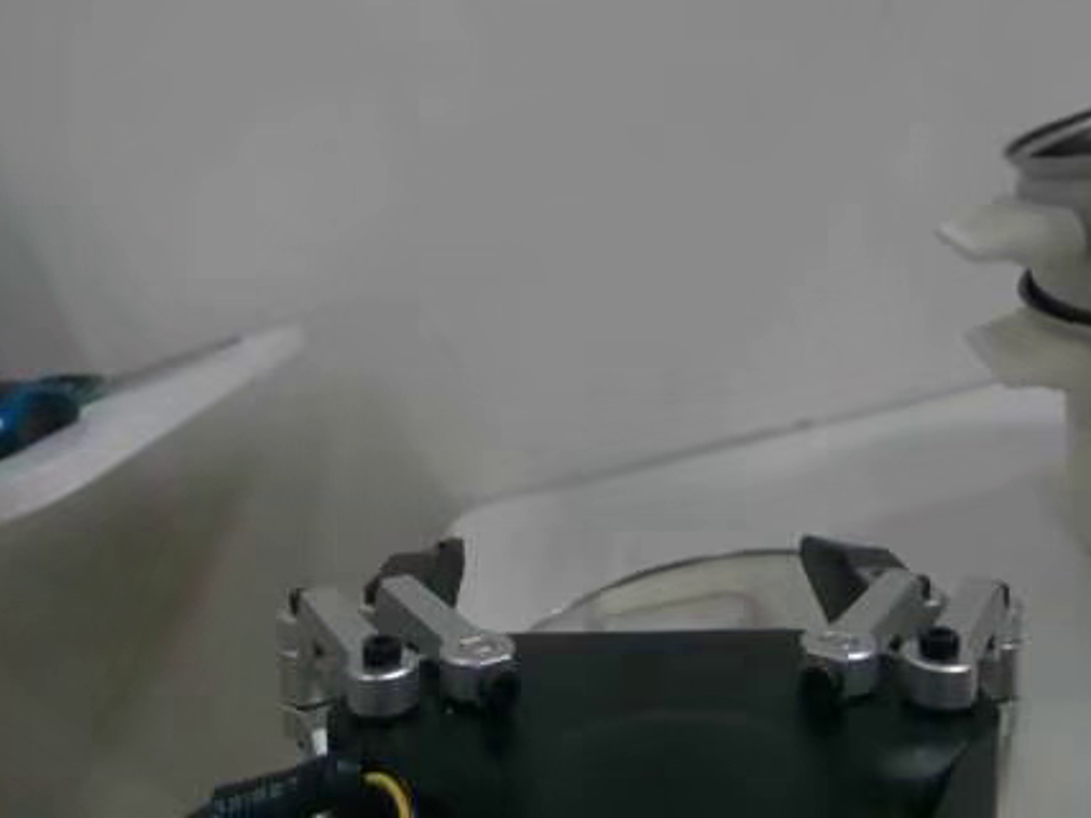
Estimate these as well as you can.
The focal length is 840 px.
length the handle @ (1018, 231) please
6.4 centimeters
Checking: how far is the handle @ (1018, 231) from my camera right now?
36.3 centimeters
